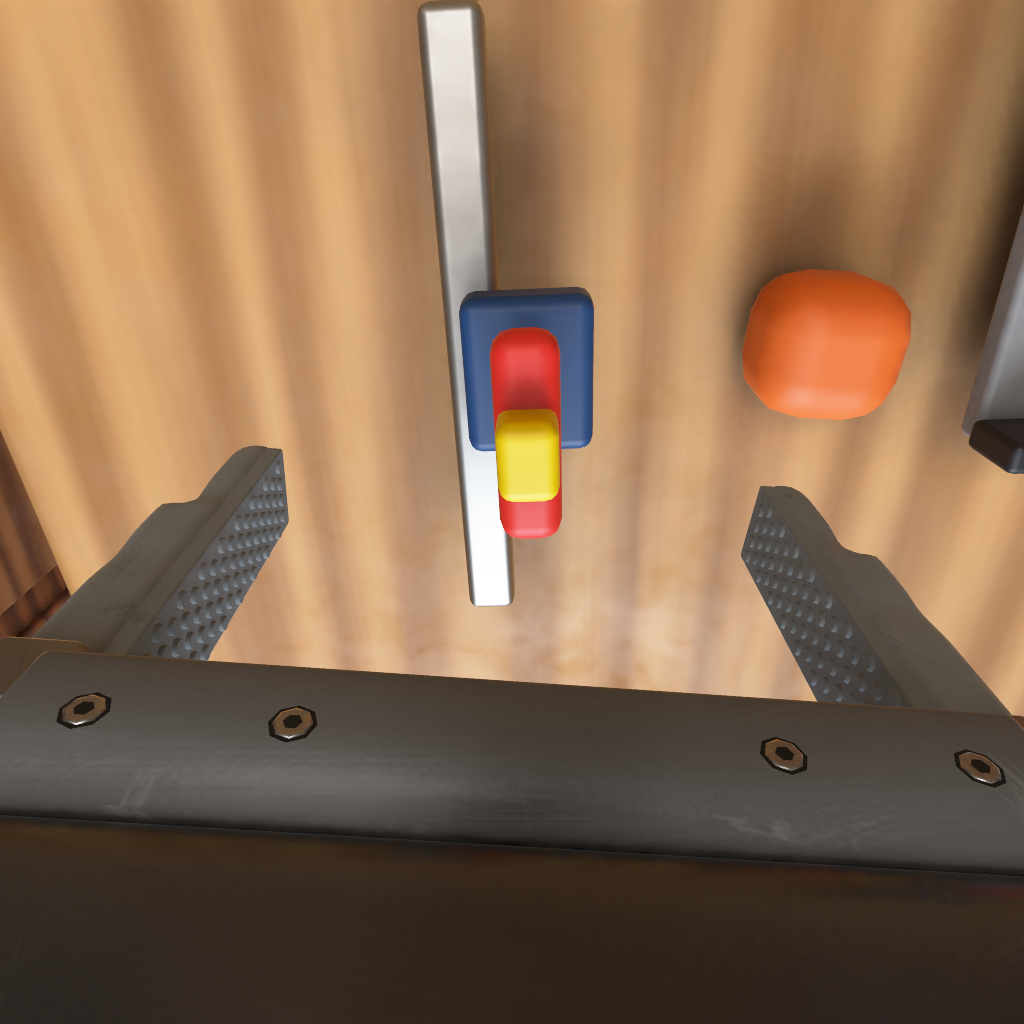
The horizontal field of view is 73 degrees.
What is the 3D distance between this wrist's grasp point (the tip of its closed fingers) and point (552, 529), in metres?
0.032

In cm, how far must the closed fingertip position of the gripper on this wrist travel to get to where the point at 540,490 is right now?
1.1

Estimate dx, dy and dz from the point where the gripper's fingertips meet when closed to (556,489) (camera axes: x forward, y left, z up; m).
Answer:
(0.011, -0.009, 0.004)

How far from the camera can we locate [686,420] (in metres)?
0.305

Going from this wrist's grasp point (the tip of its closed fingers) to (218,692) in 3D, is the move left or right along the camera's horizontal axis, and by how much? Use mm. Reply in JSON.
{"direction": "left", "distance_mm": 33}

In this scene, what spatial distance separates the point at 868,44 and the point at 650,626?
259mm

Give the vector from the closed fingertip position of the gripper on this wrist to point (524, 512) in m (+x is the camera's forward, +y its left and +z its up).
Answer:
(0.026, -0.001, -0.002)

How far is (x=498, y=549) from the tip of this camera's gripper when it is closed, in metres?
0.126

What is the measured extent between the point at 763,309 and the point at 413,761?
0.237 metres

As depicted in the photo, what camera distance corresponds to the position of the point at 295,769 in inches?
2.53

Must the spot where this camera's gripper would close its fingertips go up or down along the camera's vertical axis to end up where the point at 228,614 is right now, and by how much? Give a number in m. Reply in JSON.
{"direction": "down", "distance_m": 0.022}

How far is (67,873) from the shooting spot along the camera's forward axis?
0.053 m

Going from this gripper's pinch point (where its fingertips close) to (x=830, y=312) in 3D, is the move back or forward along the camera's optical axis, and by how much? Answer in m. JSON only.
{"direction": "forward", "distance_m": 0.069}

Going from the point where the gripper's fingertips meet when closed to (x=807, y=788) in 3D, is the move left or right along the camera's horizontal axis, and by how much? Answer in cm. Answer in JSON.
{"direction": "right", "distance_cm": 2.7}

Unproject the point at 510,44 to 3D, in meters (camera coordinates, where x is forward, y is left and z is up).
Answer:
(0.240, 0.001, 0.164)

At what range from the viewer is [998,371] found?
0.833 ft

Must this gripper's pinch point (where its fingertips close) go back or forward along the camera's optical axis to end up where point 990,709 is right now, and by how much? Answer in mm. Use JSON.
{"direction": "back", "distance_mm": 66}

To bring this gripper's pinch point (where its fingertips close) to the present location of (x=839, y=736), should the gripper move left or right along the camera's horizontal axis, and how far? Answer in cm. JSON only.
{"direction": "right", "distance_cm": 3.3}

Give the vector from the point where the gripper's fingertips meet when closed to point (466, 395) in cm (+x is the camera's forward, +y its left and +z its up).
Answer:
(7.6, 1.8, 3.9)

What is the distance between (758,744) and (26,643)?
0.091 metres
